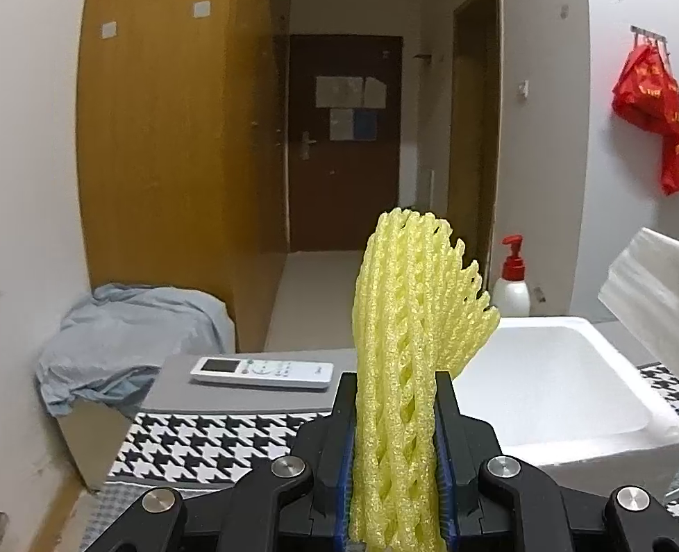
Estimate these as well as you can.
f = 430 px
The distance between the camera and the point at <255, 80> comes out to 6 feet.
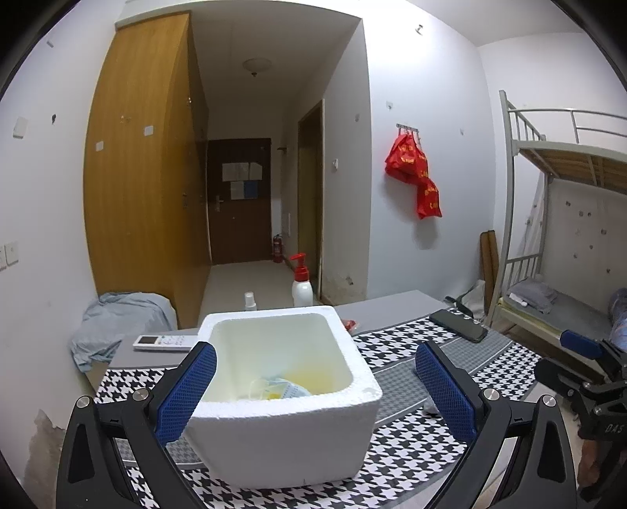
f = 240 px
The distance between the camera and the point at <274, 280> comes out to 10 feet.
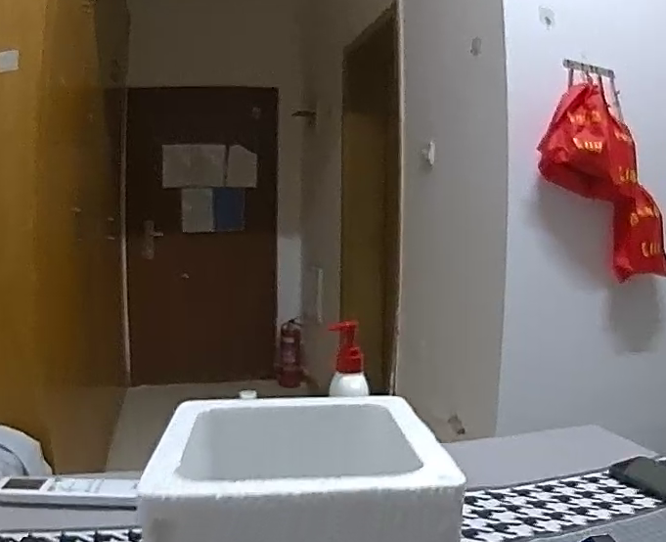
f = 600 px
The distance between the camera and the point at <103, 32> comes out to 8 feet.
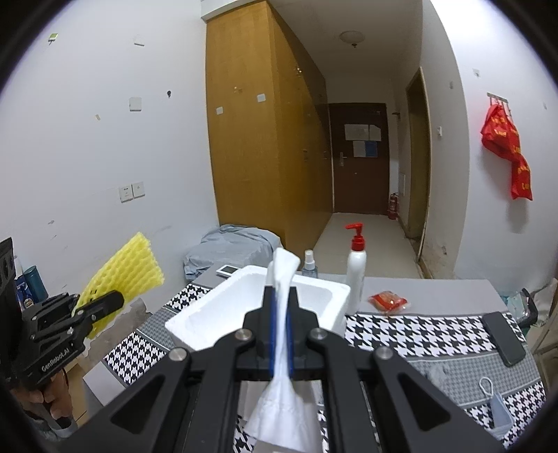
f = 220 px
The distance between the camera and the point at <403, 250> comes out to 7 feet.
